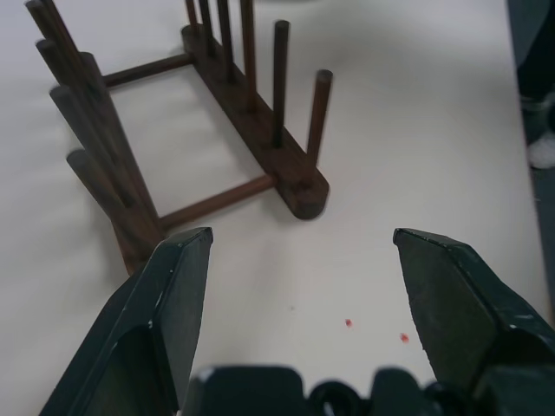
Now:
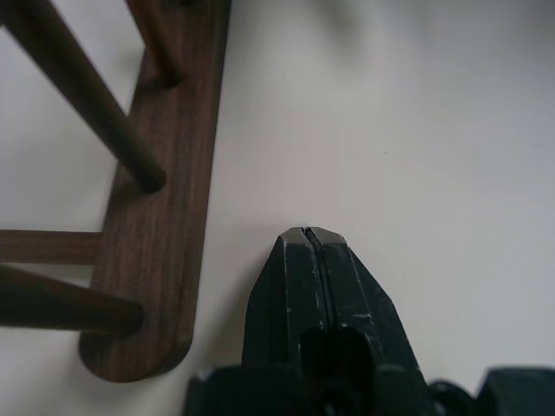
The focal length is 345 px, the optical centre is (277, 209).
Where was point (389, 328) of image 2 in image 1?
on the gripper
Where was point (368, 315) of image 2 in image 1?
on the gripper
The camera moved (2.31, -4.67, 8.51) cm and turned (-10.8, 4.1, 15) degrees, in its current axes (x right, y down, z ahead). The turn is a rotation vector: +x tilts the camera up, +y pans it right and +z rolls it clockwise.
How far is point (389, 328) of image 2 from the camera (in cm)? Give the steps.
Same point in image 1: it moves with the camera, so can't triangulate
Depth: about 6.2 cm
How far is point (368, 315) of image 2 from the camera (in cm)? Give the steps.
Same point in image 1: it moves with the camera, so can't triangulate
Depth: about 6.3 cm
